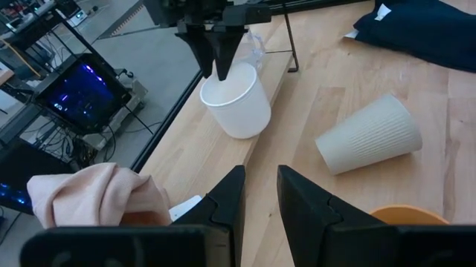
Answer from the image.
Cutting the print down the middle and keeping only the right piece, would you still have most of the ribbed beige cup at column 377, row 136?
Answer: Yes
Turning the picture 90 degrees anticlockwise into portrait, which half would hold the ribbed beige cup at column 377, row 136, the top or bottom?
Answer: Top
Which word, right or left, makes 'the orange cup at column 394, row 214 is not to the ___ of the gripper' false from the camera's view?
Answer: Right
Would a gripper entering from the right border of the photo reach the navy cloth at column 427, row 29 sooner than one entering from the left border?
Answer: Yes
